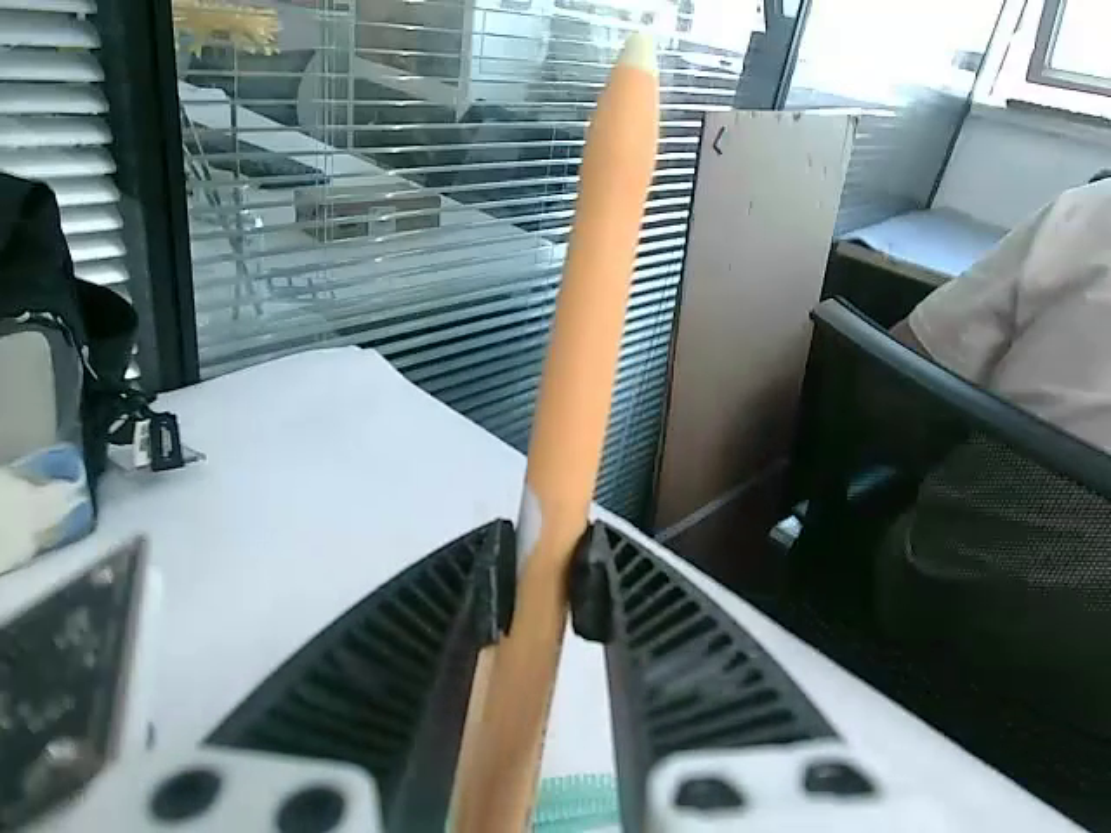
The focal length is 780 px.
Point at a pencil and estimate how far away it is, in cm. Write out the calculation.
Location: (580, 347)
Edges: (534, 430), (602, 444)
Apparent span = sqrt((602 - 534)**2 + (444 - 430)**2) = 69 px
True span ~ 1.3 cm
Distance from the camera = focal length * true span / apparent span = 780 * 1.3 / 69 = 14.7 cm
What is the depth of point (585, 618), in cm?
12.1
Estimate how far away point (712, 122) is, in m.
1.005
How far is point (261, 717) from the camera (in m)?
0.086
